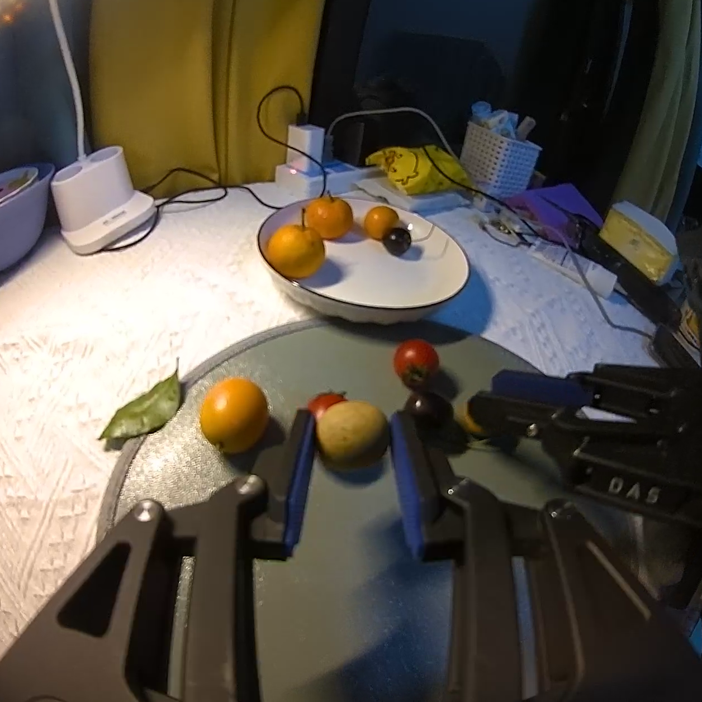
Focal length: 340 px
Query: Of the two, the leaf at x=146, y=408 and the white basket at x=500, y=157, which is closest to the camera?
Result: the leaf
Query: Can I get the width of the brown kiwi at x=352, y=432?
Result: 2.4 cm
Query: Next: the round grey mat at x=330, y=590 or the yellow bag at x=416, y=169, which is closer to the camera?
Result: the round grey mat
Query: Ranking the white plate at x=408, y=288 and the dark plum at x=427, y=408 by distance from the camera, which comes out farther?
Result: the white plate
